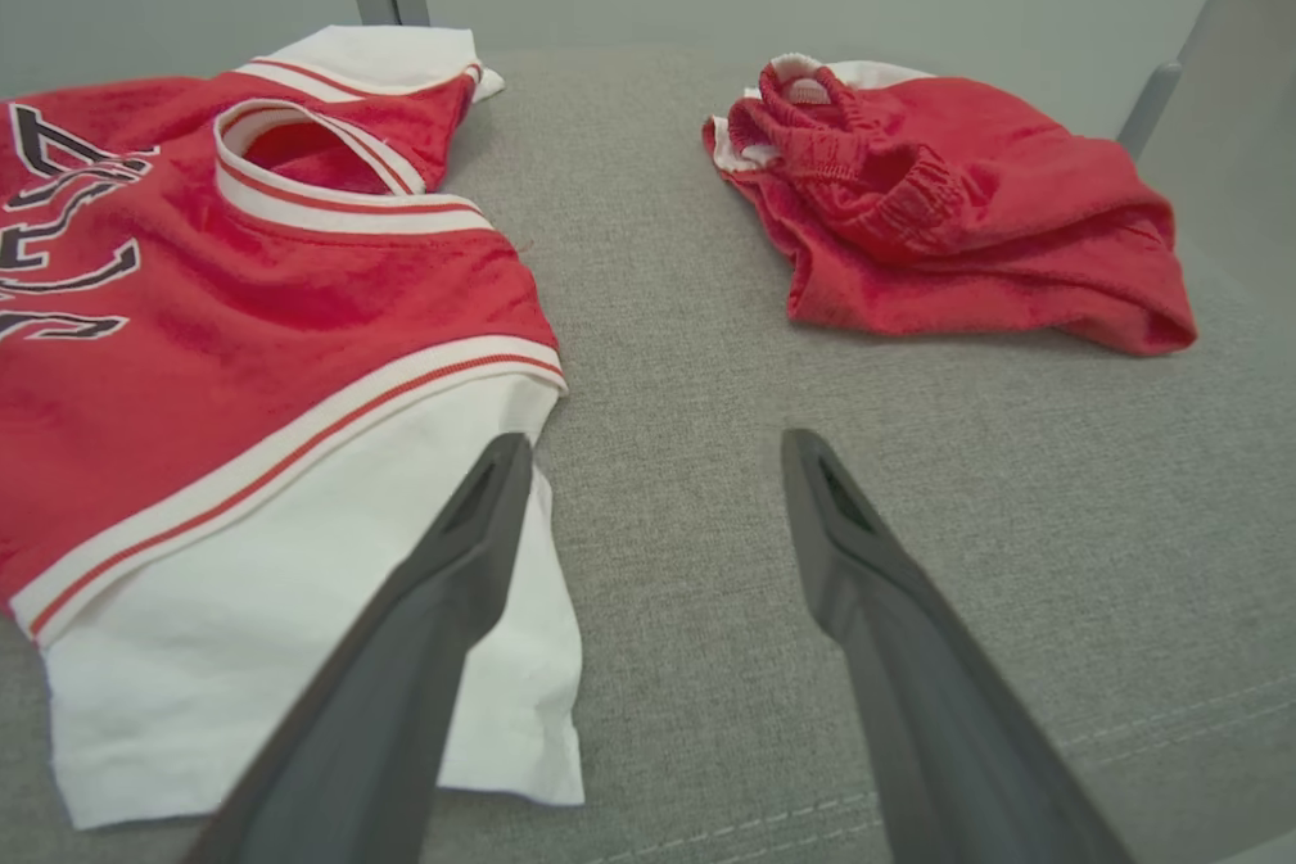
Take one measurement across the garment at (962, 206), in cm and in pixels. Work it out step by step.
True size ≈ 16.9 cm
Endpoints: (731, 183), (1173, 227)
Size in pixels = √((1173 − 731)² + (227 − 183)²) = 444 px
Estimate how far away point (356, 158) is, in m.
0.270
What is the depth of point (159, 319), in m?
0.210
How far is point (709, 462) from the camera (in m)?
0.199
